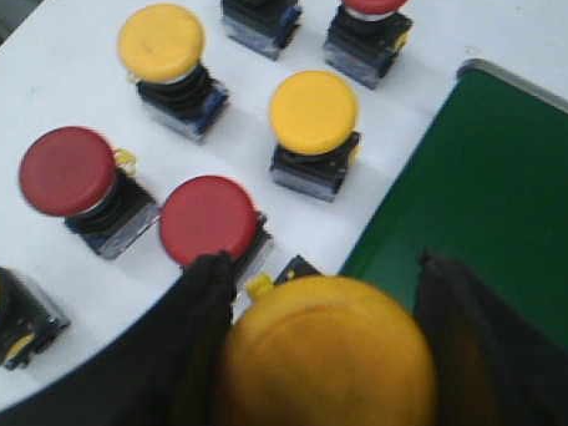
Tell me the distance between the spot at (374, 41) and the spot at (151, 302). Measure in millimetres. 171
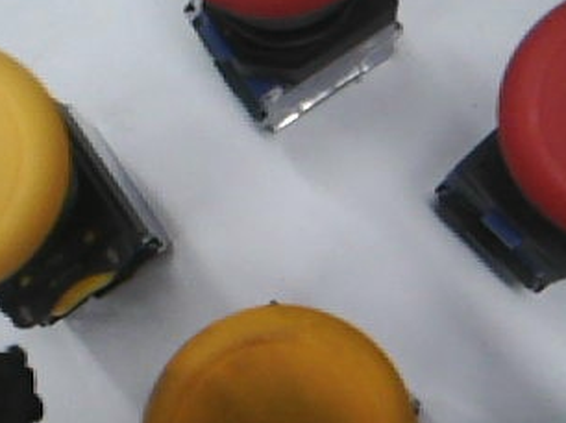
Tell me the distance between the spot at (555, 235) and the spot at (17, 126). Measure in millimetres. 91
